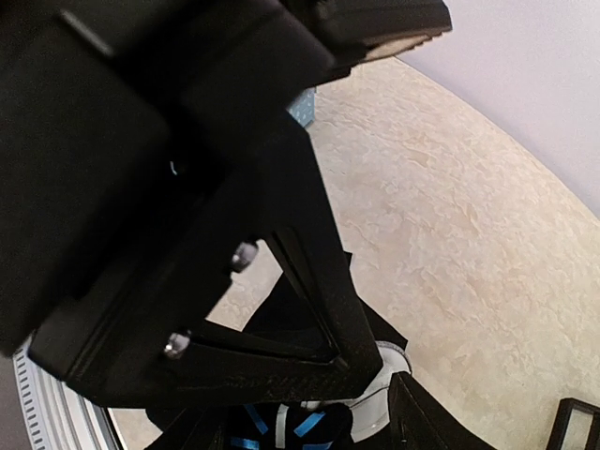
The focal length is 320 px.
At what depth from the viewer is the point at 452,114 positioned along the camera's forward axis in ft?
1.61

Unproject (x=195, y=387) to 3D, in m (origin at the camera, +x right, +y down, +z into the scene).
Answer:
(-0.021, 0.032, 0.055)

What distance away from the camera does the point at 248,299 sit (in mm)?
338

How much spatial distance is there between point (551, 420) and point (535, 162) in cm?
39.0

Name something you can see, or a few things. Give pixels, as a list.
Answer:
- brooch (309, 429)

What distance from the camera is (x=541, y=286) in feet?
1.03

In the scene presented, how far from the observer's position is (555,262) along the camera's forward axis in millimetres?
329

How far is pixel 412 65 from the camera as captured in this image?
1.949 ft

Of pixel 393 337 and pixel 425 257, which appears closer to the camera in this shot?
pixel 393 337

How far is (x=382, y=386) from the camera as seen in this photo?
0.09 metres

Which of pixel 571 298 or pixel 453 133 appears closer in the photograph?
pixel 571 298

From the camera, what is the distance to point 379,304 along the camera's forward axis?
32.6cm

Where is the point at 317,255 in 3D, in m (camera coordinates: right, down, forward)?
(0.003, 0.006, 0.063)

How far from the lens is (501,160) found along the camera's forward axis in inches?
16.87

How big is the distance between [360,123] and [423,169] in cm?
12.9

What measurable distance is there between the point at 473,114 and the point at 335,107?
25.1cm

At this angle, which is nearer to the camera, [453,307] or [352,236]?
[453,307]

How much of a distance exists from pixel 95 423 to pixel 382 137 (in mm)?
545
